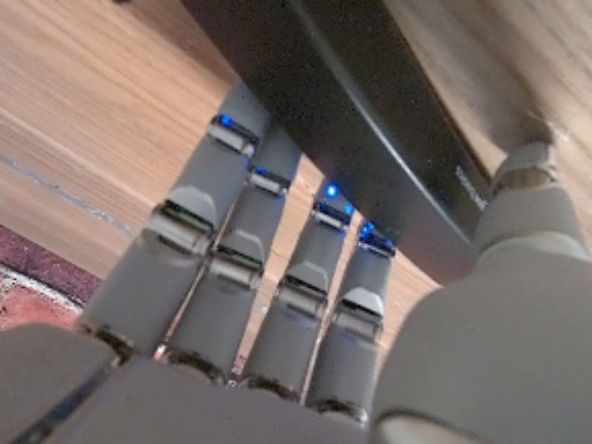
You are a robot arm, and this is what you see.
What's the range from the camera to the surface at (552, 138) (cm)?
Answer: 13.2cm
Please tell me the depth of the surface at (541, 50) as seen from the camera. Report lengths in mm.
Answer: 114mm
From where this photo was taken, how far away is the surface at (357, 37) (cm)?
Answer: 11.3cm
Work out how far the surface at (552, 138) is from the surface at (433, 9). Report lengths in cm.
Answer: 4.9cm
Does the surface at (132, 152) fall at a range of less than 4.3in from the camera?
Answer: no
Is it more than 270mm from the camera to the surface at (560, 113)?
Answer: no
